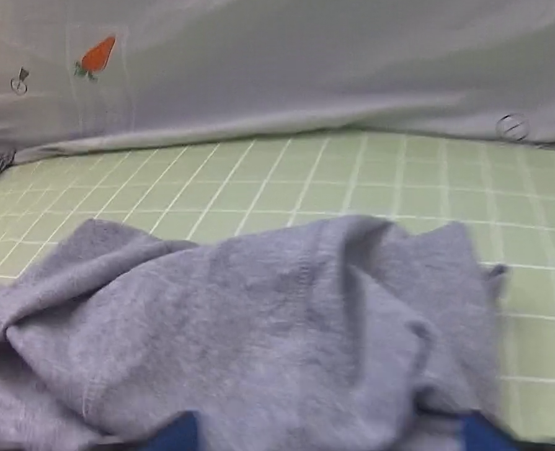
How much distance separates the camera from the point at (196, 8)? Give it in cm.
41.4 cm
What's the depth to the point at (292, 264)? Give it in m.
0.209 m
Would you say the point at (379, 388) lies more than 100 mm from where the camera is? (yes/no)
yes
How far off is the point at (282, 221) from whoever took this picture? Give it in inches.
13.8 in
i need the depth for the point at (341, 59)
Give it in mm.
425 mm
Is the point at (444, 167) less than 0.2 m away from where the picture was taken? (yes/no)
no
